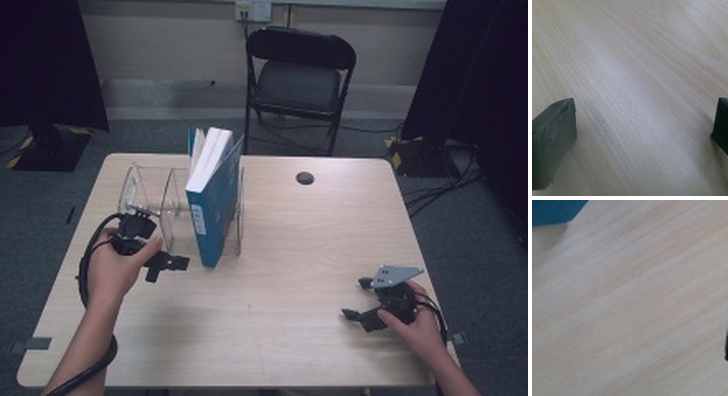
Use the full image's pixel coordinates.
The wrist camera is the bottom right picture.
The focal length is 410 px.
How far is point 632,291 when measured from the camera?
0.774 ft

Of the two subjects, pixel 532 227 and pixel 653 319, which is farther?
pixel 653 319

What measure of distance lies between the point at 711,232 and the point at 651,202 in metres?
0.04

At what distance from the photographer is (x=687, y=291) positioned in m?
0.25

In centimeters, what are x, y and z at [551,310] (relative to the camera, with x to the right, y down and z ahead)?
(-4.1, 0.6, 21.2)

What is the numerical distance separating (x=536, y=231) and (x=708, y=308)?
0.11 m

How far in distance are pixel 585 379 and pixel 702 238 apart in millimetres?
117

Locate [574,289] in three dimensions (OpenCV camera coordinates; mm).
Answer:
(-30, -5, 220)

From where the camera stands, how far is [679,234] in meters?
0.26

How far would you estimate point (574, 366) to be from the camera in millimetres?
211

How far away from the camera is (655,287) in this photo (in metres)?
0.24

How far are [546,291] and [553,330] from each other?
0.02 m

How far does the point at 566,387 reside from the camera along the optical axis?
0.679ft

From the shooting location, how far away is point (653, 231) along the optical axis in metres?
0.25

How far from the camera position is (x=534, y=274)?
211 mm

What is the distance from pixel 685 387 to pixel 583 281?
0.08 meters

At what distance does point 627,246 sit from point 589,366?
0.07 m

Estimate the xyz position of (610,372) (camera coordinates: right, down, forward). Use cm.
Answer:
(-1.1, 3.9, 21.9)

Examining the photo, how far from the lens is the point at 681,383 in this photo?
237mm
